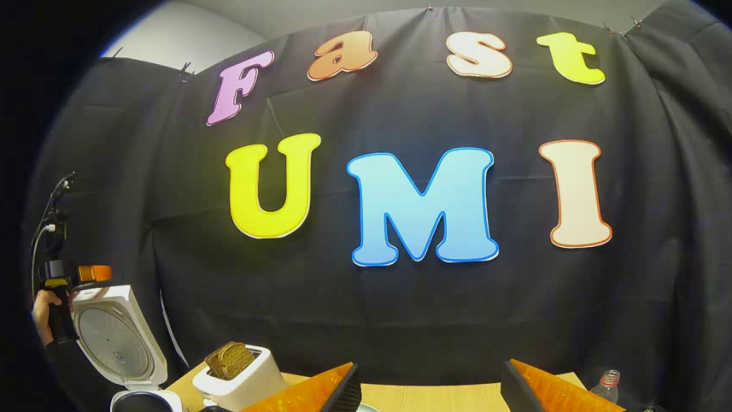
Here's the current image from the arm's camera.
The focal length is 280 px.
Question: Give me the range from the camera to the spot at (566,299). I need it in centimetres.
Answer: 48.8 centimetres or so.

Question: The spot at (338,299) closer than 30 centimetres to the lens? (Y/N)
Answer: N

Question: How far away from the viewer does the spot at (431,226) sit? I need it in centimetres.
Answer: 60.8 centimetres, roughly.

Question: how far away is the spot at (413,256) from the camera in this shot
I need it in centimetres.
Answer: Roughly 60.8 centimetres.

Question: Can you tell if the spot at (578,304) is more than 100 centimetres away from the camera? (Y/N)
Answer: N

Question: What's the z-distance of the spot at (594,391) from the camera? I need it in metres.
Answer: 0.211 metres or so.

